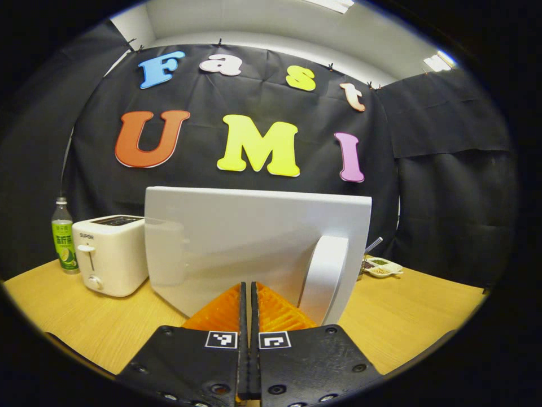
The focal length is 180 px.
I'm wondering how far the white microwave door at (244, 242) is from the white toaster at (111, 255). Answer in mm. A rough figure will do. 247 millimetres.
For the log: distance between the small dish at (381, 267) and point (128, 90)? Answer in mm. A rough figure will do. 1325 millimetres.
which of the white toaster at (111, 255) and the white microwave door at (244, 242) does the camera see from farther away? The white toaster.
